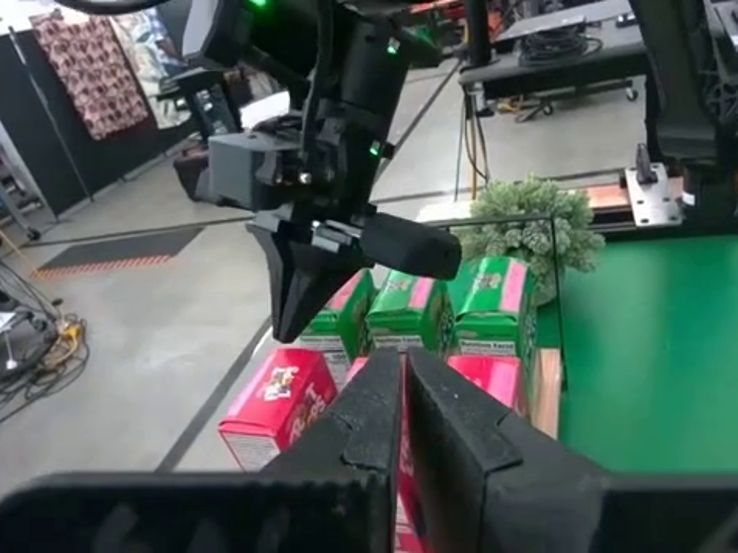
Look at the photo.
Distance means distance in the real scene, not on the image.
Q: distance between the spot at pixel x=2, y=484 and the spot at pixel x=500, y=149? Roughly 309.7 centimetres in a straight line.
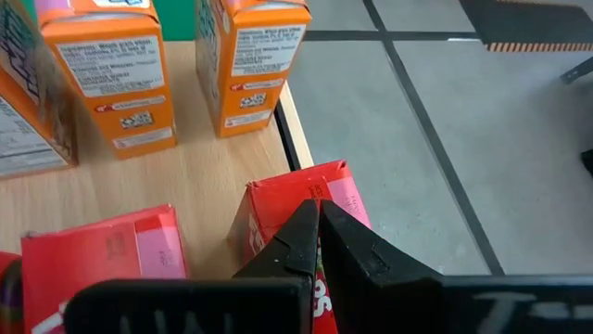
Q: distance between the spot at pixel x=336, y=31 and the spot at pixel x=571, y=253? Roughly 152.6 centimetres in a straight line.
